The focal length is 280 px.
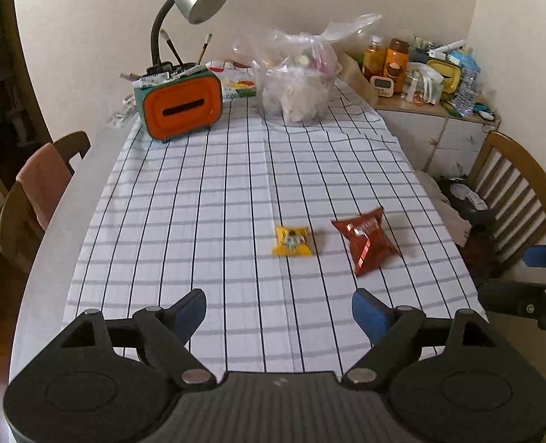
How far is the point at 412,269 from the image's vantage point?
41.1 centimetres

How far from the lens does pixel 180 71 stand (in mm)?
558

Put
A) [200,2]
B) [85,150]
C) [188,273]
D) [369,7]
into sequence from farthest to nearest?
1. [369,7]
2. [85,150]
3. [200,2]
4. [188,273]

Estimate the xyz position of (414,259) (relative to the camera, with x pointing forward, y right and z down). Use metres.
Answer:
(0.423, 0.233, 0.062)

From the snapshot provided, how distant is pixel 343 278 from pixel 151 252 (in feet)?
0.983

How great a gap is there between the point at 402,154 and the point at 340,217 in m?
0.293

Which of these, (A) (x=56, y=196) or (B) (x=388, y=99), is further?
(B) (x=388, y=99)

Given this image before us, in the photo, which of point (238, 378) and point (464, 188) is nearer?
point (238, 378)

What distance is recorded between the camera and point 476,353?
5.4cm

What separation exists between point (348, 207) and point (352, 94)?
0.516 m

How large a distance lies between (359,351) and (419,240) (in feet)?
0.762

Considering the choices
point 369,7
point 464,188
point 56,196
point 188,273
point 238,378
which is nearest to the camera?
point 238,378

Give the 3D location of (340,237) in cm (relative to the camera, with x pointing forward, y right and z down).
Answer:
(45.2, 11.0, 2.5)

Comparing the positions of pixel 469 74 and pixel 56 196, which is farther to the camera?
pixel 469 74

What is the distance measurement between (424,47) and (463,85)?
0.235 meters

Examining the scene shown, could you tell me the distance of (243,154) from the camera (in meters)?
0.590

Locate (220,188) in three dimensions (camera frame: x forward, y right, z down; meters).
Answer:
(0.519, -0.097, -0.062)

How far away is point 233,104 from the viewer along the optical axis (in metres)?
0.746

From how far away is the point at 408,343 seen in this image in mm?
70

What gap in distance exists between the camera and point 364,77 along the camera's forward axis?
798 mm

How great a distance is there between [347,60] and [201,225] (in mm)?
779

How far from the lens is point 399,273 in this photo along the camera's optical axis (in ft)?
1.333

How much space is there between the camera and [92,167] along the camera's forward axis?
22.16 inches
